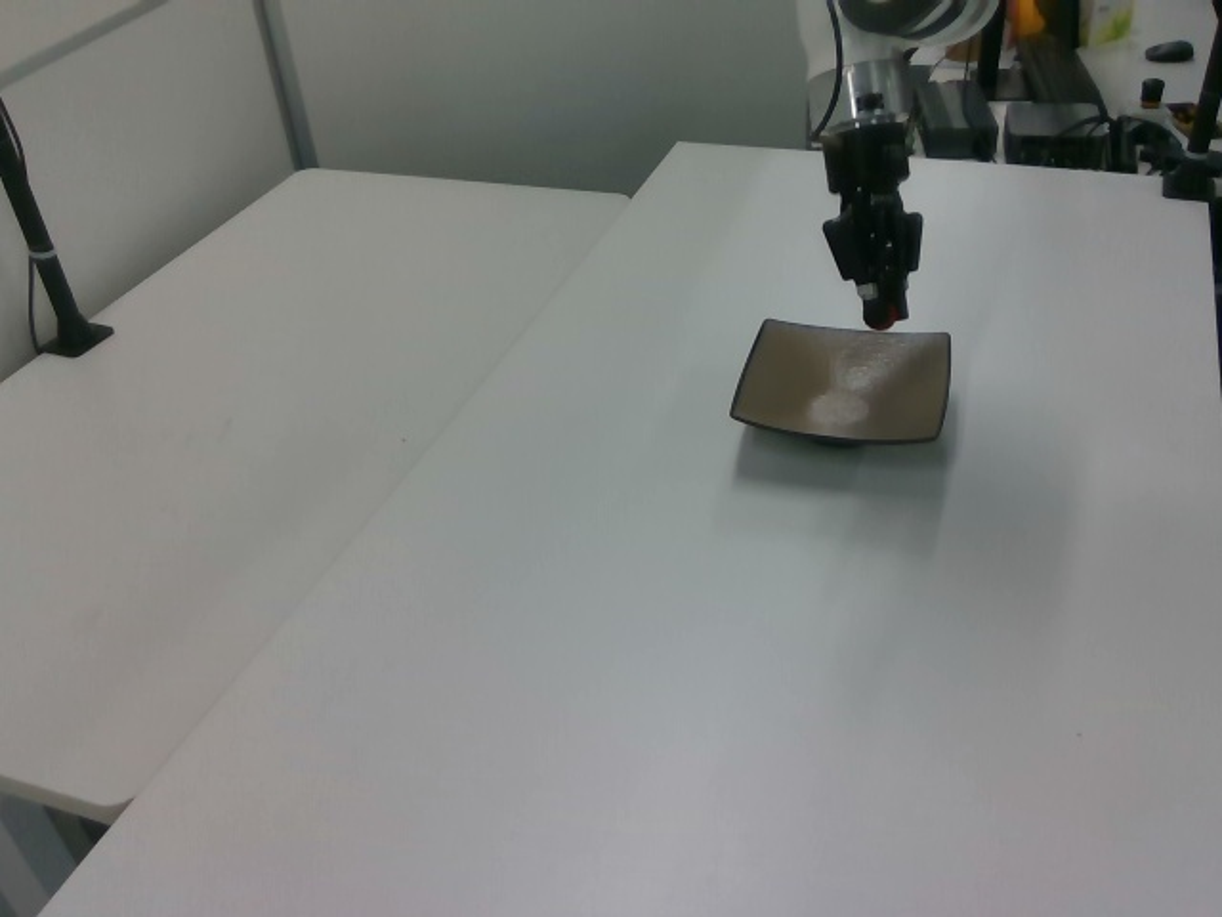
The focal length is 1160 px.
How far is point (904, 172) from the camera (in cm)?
106.2
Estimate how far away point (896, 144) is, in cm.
105.8
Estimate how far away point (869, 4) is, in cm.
93.5
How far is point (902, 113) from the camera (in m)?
1.058
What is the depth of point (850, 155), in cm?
105.7
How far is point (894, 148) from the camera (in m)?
1.056
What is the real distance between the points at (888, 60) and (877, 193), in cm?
11.8
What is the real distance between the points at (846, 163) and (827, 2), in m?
0.141
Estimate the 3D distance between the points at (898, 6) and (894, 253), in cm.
24.2
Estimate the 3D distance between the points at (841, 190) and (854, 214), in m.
0.028
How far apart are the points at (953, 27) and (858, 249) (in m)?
0.199
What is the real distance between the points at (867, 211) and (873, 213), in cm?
0.9
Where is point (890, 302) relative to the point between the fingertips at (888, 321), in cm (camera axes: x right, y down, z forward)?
0.5, -2.0, 1.3
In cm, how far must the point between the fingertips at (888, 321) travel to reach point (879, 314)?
2.7
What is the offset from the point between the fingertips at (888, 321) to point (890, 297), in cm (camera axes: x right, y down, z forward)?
0.5, -2.5, 1.2
